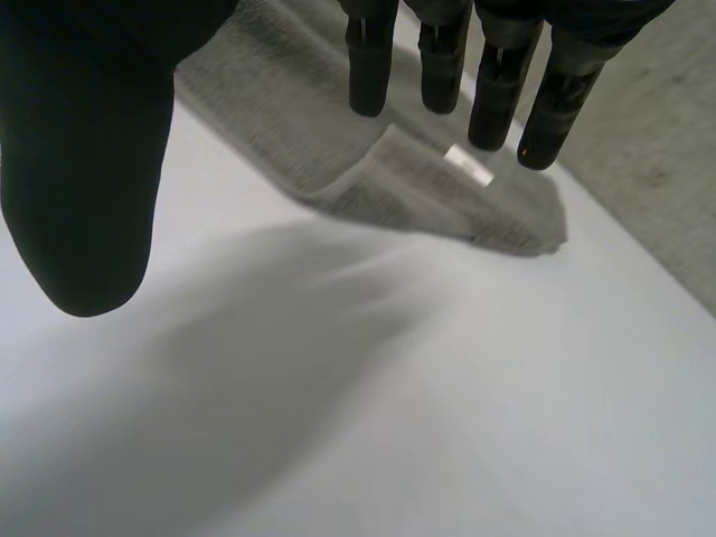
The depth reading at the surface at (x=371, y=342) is 21.3 cm.
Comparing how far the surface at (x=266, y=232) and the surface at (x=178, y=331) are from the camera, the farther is the surface at (x=266, y=232).
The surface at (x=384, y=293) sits 24.0 cm from the camera.
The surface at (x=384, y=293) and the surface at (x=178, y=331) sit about 11.1 cm from each other.
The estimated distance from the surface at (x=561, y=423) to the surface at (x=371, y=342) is 12.5 cm.
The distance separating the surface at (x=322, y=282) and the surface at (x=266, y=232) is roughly 3.8 cm.
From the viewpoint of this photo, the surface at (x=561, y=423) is 24.8 cm away.
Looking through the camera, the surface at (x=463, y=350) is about 24.4 cm away.
